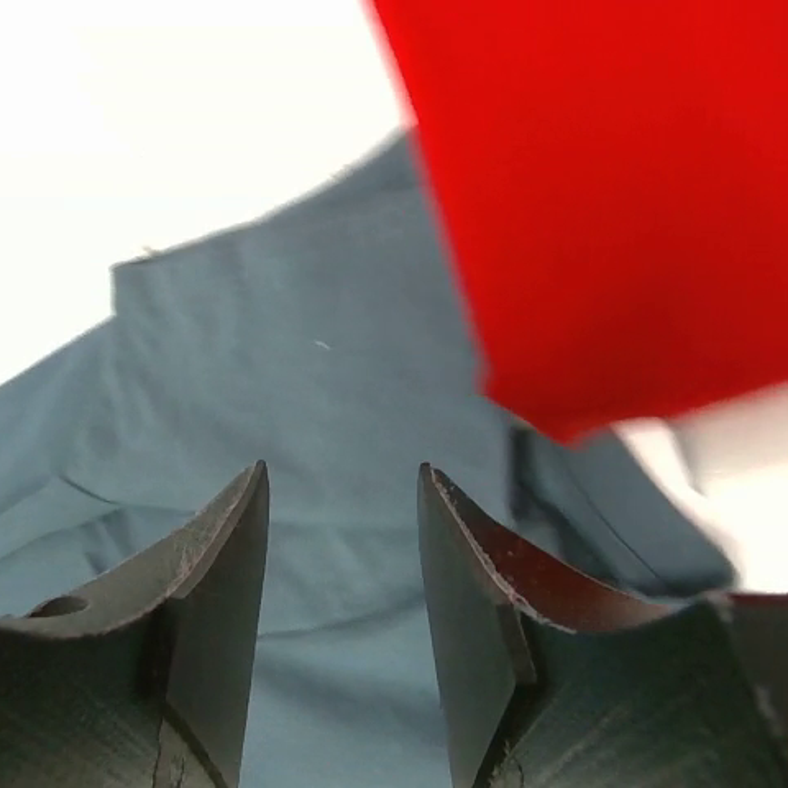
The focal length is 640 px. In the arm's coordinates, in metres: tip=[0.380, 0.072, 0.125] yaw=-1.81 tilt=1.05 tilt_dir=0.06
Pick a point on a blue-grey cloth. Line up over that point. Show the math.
Blue-grey cloth: at (296, 340)
Going straight down, the gripper lands at: (475, 476)
Offset right in the image: about -0.071 m
Offset up in the image: about 0.058 m
Image right, in the arm's axes = (cos(yaw), sin(yaw)) = (cos(-1.81), sin(-1.81)) = (-0.237, -0.972)
Image up, in the arm's axes = (-sin(yaw), cos(yaw)) = (0.972, -0.237)
Move = offset right * image right + offset up * image up = -0.071 * (-0.237, -0.972) + 0.058 * (0.972, -0.237) = (0.073, 0.055) m
New position = tip + move = (0.380, 0.072) + (0.073, 0.055) = (0.453, 0.127) m
Distance to move = sqrt(0.073^2 + 0.055^2) = 0.091 m
Lined up before the move (within 0.02 m)? 0.091 >= 0.02, so no
